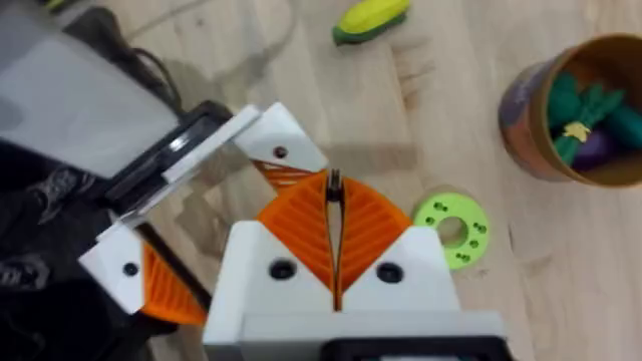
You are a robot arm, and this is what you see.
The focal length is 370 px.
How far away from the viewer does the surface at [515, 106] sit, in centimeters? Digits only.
38.2
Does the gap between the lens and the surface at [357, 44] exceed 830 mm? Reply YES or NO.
NO
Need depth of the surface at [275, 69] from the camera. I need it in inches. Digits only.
16.3
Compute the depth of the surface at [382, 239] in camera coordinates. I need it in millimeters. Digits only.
137
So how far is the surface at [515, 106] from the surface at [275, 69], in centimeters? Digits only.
26.1
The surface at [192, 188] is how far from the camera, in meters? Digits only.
0.423
